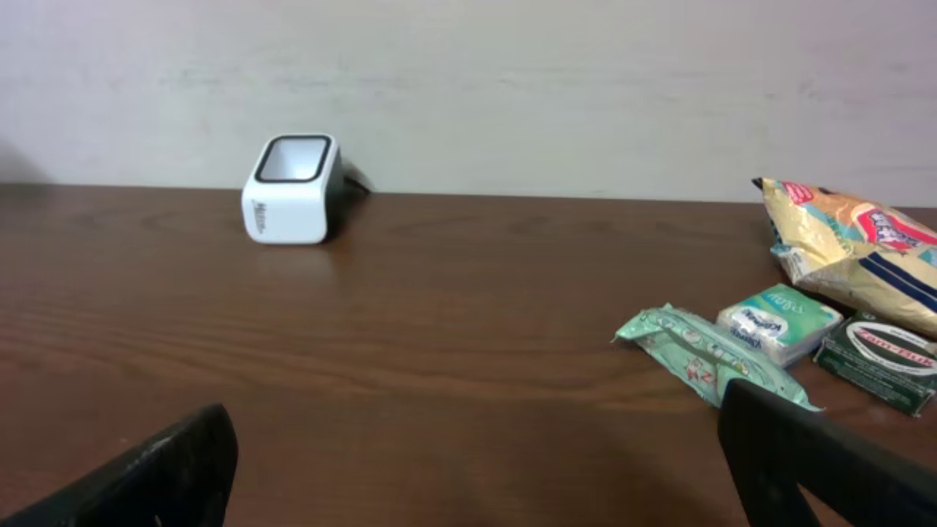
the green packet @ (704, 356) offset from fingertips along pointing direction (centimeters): 17.6
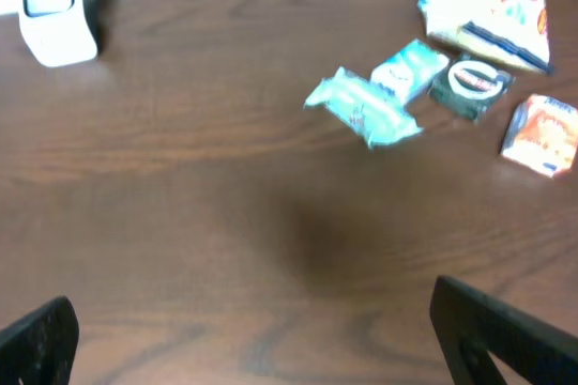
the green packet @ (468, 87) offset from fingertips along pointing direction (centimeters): 31.9
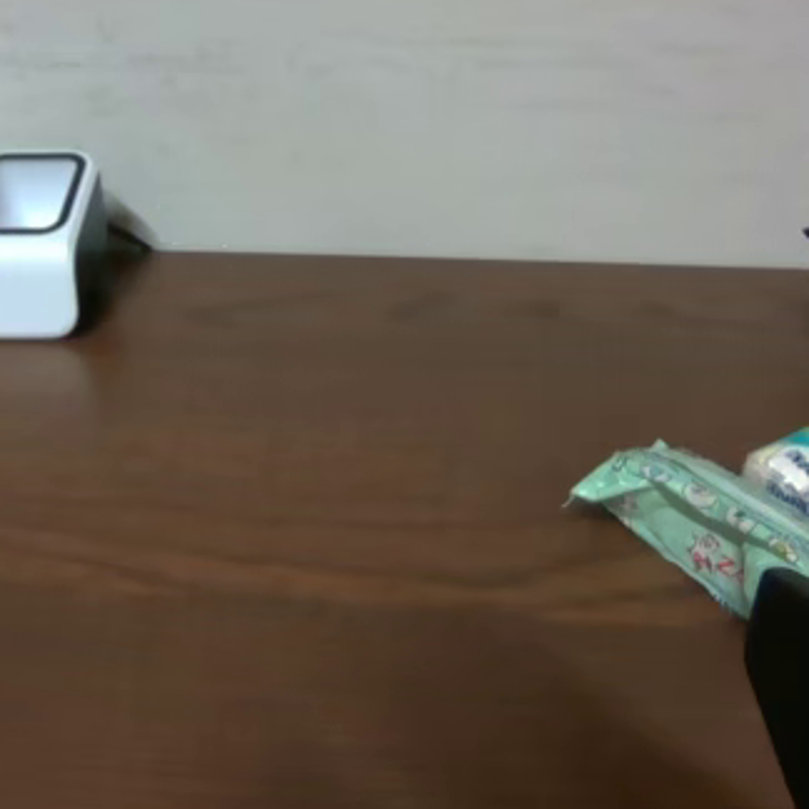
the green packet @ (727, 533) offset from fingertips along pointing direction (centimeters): 17.5
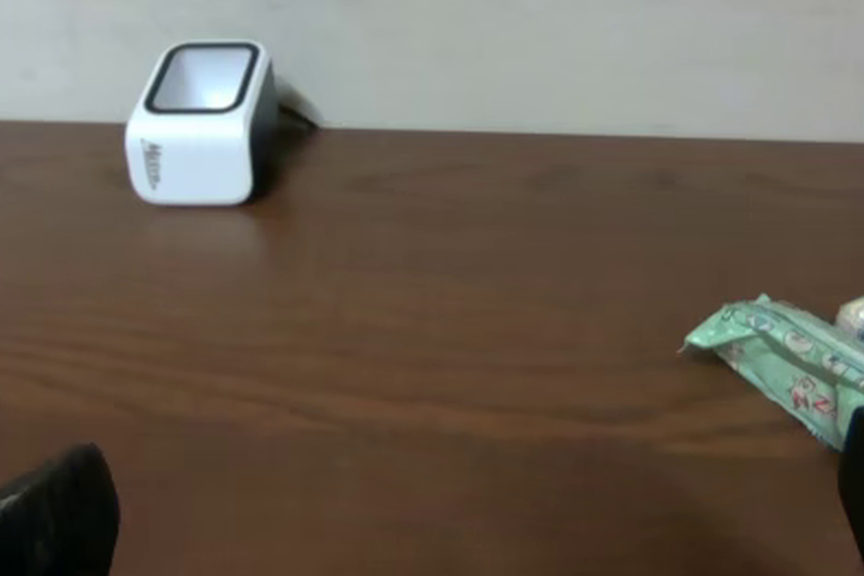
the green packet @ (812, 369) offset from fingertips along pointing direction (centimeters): 17.9
